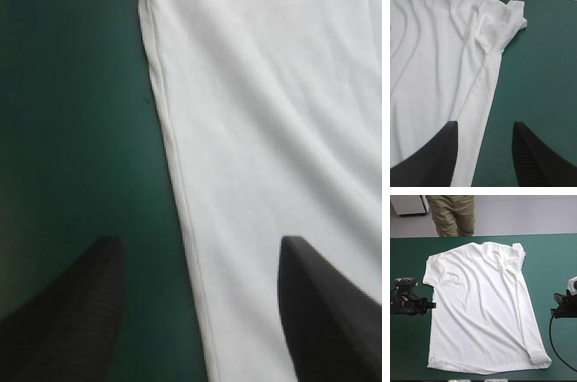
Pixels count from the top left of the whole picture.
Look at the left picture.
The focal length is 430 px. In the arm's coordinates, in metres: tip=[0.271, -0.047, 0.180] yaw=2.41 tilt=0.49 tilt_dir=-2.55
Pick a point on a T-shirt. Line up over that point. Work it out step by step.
T-shirt: pixel (317, 97)
Spot straight below the gripper: (178, 237)
Offset right in the image ≈ 0.078 m
Offset up in the image ≈ 0.073 m
Image right, in the arm's axes = (cos(yaw), sin(yaw)) = (cos(2.41), sin(2.41)) = (-0.744, 0.668)
Image up, in the arm's axes = (-sin(yaw), cos(yaw)) = (-0.668, -0.744)
Move = offset right × image right + offset up × image up = 0.078 × (-0.744, 0.668) + 0.073 × (-0.668, -0.744) = (-0.107, -0.002) m
New position = tip + move = (0.271, -0.047) + (-0.107, -0.002) = (0.164, -0.049) m
Distance to move = √((-0.107)² + (-0.002)²) = 0.107 m
Lined up to begin with (within 0.02 m)? 0.107 ≥ 0.02, so no
